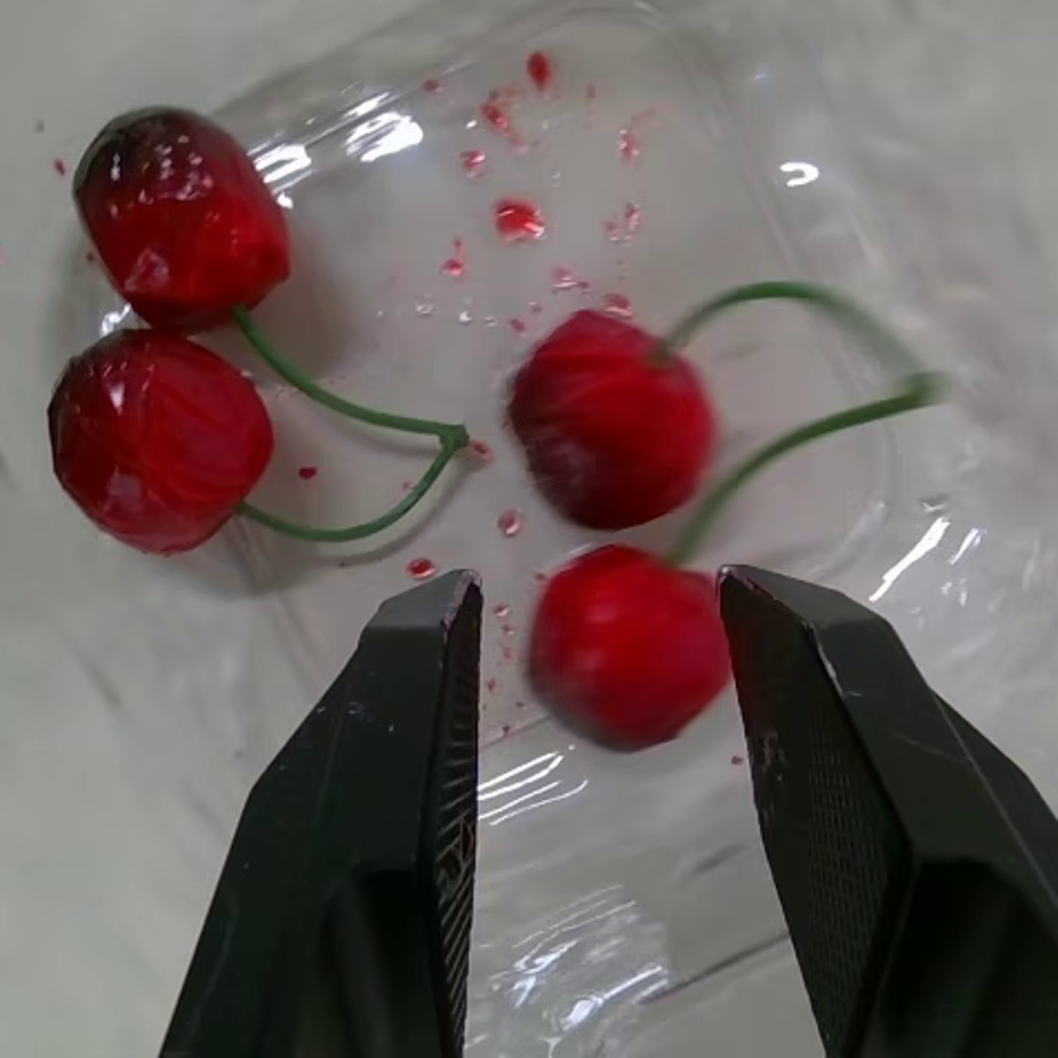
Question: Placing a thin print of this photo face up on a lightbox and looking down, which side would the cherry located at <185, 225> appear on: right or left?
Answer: left

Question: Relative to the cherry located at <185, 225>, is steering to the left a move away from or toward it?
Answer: toward

